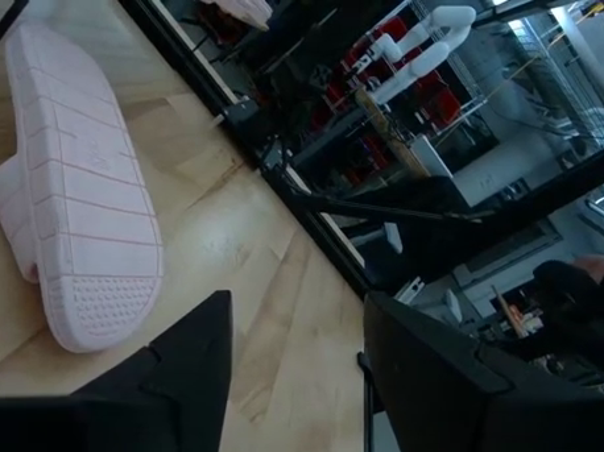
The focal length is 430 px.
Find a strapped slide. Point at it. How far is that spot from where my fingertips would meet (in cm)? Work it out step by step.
Where the fingertips would meet: pixel (300, 315), depth ≈ 11.0 cm
Strapped slide: pixel (69, 198), depth ≈ 25.6 cm
Forward = object depth − fingertip depth = 25.6 − 11.0 = 14.6 cm
Right of the fingertips ≈ -12.5 cm
Down from the fingertips ≈ -4.5 cm
Straight-line distance = √(forward² + right² + down²) = √(14.6² + (-12.5)² + (-4.5)²) = 19.7 cm
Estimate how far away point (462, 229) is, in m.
0.690
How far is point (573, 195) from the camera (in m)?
0.623
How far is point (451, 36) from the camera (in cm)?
208.4
